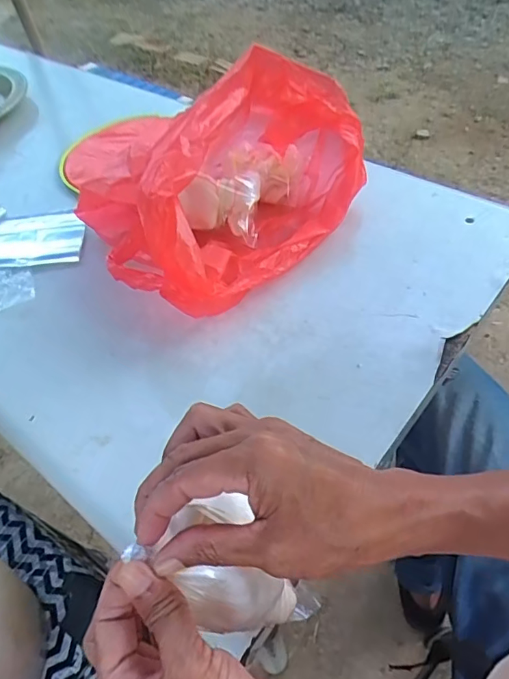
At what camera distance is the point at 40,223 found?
2.246 feet

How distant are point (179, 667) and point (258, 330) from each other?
341mm

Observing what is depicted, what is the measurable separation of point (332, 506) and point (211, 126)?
1.413 feet

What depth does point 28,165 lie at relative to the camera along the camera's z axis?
0.810 meters

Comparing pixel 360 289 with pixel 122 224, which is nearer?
pixel 360 289

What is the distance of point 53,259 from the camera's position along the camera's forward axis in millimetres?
631

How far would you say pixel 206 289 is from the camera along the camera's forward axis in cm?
49.2

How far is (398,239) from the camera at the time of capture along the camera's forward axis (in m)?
0.598

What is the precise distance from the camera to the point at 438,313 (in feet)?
1.702

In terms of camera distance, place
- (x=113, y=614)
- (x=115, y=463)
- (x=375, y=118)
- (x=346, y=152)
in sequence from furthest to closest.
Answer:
(x=375, y=118)
(x=346, y=152)
(x=115, y=463)
(x=113, y=614)

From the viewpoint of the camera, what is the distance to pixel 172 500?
0.264 m

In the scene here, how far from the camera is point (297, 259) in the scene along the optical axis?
56.6 cm

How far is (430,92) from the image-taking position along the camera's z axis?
231.0cm

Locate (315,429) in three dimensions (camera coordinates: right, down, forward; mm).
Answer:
(56, 82, 452)

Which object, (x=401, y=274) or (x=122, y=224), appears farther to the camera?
(x=122, y=224)

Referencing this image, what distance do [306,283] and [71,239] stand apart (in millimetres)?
318

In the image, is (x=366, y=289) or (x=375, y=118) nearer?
(x=366, y=289)

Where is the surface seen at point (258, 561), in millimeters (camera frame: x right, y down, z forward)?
(2, 113, 251)

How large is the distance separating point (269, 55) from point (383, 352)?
1.221ft

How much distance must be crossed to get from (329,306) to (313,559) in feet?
1.101

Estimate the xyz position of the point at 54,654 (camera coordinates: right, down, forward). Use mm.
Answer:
(-215, 339, 532)

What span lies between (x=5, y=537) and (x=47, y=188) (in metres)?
0.498

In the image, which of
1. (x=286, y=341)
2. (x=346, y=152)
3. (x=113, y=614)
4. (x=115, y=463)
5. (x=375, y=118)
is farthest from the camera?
(x=375, y=118)
